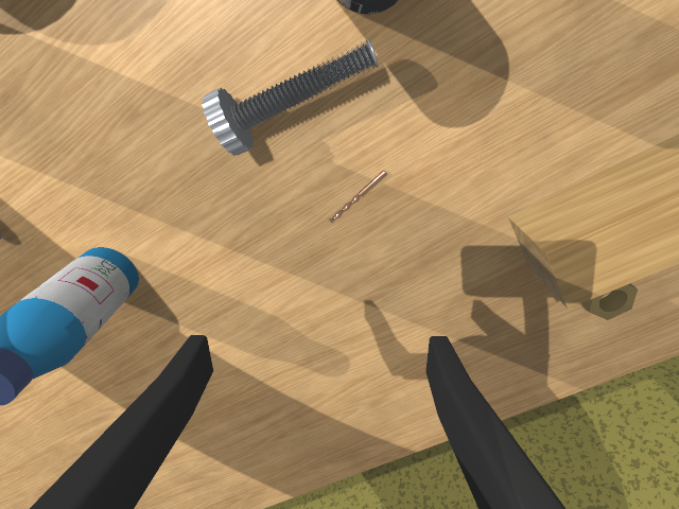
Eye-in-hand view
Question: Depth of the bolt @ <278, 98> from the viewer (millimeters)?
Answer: approximately 217 millimeters

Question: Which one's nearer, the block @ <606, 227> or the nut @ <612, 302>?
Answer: the block

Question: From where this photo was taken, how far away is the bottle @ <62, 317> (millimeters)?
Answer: approximately 227 millimeters

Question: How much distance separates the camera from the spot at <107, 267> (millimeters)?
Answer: approximately 275 millimeters

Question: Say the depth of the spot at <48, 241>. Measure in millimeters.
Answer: approximately 290 millimeters

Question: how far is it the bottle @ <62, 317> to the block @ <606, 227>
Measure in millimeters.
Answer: approximately 325 millimeters

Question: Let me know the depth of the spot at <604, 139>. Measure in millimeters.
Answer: approximately 250 millimeters

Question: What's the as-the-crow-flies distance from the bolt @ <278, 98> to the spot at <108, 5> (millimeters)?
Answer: approximately 113 millimeters

